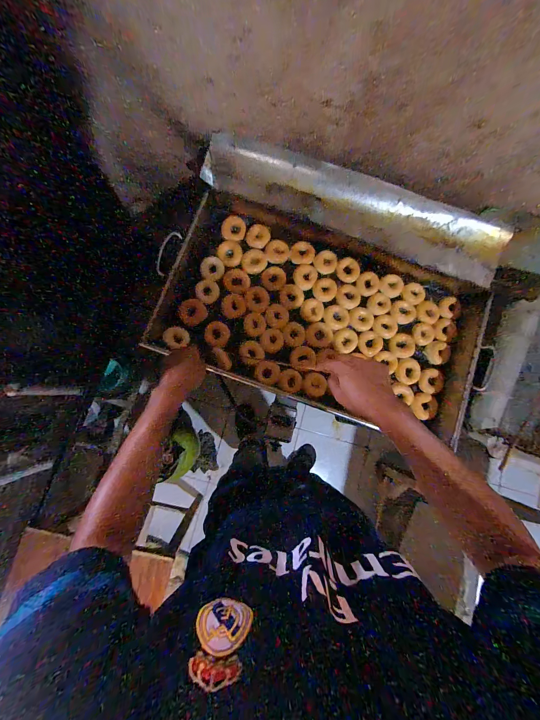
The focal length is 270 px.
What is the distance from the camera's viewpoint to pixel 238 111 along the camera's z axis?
646 mm

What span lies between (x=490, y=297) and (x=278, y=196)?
64.1cm

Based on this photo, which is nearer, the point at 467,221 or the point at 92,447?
the point at 92,447

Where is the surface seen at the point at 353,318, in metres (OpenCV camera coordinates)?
(0.247, -0.123, 0.802)

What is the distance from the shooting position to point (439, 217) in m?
0.717

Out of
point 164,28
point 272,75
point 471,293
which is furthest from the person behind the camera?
point 471,293

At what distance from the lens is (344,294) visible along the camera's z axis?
809mm

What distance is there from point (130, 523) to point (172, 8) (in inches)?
36.45

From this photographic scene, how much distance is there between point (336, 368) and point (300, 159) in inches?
21.63

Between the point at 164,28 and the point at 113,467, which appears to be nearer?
the point at 113,467

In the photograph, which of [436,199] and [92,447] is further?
[436,199]

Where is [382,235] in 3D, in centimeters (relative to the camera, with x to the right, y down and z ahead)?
(32.3, -35.7, 77.7)

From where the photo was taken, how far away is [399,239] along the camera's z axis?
30.50 inches

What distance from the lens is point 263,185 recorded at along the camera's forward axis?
0.748 metres

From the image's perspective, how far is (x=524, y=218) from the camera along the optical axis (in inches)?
25.77

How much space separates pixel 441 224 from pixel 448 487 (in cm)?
65.9

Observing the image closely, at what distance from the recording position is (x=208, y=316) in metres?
0.764

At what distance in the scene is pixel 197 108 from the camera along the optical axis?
628mm

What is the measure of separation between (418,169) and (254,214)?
0.428 meters

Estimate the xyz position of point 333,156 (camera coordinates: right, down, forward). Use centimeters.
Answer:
(15.5, -50.2, 66.7)

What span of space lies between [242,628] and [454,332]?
0.857 metres

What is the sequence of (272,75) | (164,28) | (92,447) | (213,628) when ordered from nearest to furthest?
(213,628)
(92,447)
(164,28)
(272,75)

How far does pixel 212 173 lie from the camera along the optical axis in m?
0.716
